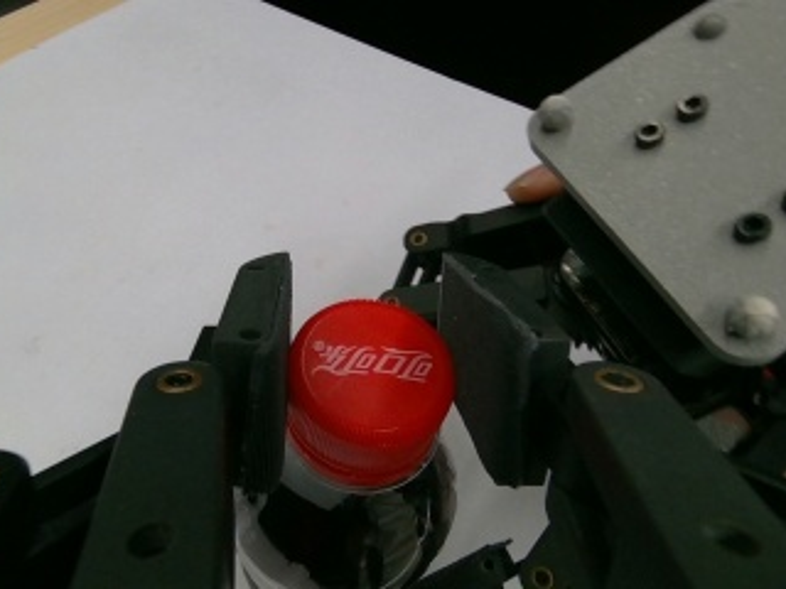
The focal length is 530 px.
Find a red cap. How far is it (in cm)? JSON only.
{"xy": [369, 361], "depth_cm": 9.4}
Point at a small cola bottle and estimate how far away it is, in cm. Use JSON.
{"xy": [345, 531], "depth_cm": 12.5}
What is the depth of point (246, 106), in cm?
41.6
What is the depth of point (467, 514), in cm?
25.2
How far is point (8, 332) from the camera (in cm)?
28.2
